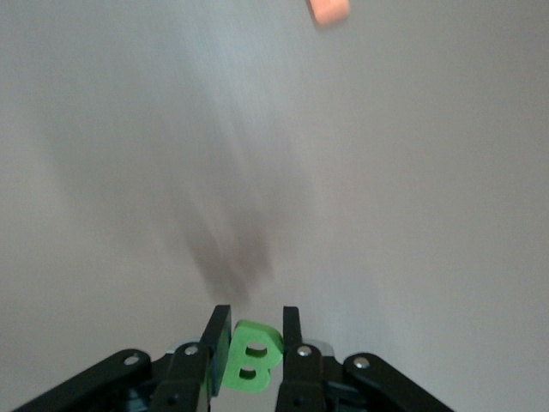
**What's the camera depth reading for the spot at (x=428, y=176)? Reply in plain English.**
The distance between the camera and the spot at (x=428, y=176) comes out to 19.7 centimeters.

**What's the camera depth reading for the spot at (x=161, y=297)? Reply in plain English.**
The distance between the camera and the spot at (x=161, y=297) comes out to 19.7 centimeters.

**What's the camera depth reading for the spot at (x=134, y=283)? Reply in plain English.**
The distance between the camera and the spot at (x=134, y=283) comes out to 19.5 centimeters.

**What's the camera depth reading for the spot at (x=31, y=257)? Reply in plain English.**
The distance between the camera and the spot at (x=31, y=257) comes out to 19.1 centimeters.

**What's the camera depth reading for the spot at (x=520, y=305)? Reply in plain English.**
The distance between the camera and the spot at (x=520, y=305) comes out to 20.9 centimeters.

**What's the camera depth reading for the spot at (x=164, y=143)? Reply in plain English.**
The distance between the camera and the spot at (x=164, y=143) comes out to 18.8 centimeters.

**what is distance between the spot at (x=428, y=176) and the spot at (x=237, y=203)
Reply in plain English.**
The 3D distance between the spot at (x=428, y=176) and the spot at (x=237, y=203) comes to 11.5 centimeters.

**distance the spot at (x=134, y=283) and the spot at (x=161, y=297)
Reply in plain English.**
Straight-line distance, the spot at (x=134, y=283) to the spot at (x=161, y=297): 1.8 centimeters.

